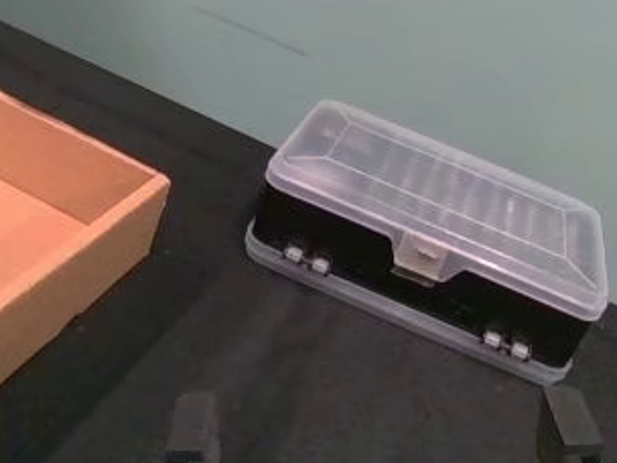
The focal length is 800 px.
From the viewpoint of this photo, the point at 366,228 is 13.6 inches away.
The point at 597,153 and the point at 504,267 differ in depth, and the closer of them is the point at 504,267.
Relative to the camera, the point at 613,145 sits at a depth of 25.6 inches.
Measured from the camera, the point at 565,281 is 13.4 inches away.
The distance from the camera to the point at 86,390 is 11.2 inches.
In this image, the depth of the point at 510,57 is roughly 25.5 inches.
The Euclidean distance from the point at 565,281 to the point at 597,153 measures 13.9 inches.
